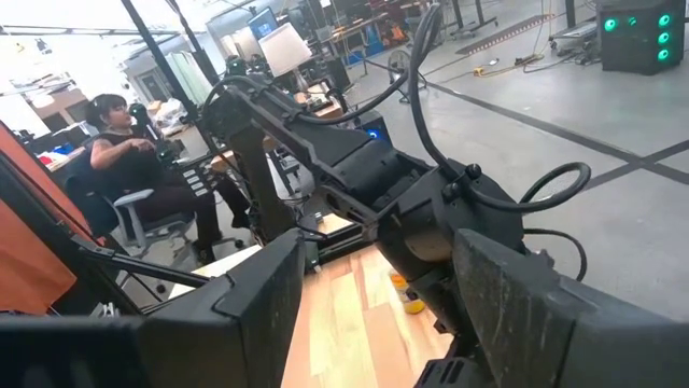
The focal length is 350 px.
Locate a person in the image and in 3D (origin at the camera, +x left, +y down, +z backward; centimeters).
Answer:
(129, 151), at (129.9, -25.2, -212.4)

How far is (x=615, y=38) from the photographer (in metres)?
3.18

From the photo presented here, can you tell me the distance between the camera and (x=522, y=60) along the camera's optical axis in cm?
443.1

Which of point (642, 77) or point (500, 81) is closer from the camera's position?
point (642, 77)

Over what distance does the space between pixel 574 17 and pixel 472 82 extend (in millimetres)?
1478

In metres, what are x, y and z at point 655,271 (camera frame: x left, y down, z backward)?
(-1.273, 0.319, -1.408)

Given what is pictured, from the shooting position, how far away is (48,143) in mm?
3335

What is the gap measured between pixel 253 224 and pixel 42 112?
395.1 centimetres

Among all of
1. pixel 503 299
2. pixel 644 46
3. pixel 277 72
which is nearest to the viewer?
pixel 503 299

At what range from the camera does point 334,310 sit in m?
0.61

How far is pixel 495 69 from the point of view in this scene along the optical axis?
4.61 meters

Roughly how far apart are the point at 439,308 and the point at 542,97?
3727 millimetres

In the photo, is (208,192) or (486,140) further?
(486,140)

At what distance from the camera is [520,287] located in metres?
0.07

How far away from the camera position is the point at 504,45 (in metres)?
5.04

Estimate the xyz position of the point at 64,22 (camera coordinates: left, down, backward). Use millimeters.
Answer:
(2736, -1677, -3408)

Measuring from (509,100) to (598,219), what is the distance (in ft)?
7.22

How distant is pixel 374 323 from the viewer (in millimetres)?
549
